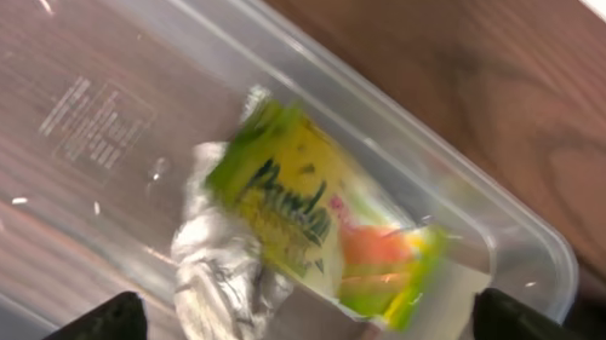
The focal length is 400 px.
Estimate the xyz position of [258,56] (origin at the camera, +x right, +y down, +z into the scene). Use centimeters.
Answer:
(-2.5, -6.3, 22.0)

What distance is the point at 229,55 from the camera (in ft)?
0.71

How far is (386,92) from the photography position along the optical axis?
0.24 m

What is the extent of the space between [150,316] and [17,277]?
68 millimetres

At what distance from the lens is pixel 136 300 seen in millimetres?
92

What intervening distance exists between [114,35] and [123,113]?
41mm

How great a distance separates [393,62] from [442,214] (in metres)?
0.10

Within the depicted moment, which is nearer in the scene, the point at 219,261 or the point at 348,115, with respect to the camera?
the point at 219,261

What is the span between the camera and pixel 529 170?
9.88 inches

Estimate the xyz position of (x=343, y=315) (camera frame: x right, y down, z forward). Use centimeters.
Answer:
(2.3, 8.4, 22.6)

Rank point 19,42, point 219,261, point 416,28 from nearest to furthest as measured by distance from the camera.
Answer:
point 219,261, point 19,42, point 416,28

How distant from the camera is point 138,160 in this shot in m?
0.21

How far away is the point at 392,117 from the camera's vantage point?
0.775ft

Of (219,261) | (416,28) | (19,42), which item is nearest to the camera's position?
(219,261)

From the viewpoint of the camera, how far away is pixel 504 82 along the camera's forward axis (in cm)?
25.0

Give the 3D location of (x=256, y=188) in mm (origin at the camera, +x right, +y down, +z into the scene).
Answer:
(-21, 8, 175)

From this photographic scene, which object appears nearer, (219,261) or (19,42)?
(219,261)

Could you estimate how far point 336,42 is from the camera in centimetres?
23.1

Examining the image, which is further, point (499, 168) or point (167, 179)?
point (499, 168)

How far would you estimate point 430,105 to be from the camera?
0.24 metres

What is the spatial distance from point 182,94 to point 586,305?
285 mm

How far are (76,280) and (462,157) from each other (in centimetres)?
22.9

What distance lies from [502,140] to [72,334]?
0.25 meters
